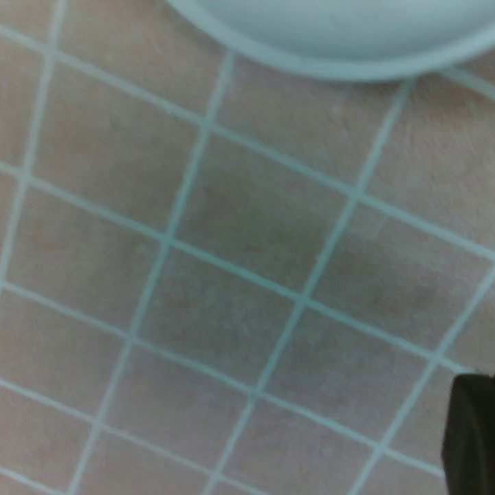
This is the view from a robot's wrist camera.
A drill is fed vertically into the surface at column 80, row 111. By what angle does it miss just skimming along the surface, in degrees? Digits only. 90
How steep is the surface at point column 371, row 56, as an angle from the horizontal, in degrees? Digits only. 18
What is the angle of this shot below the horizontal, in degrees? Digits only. 67
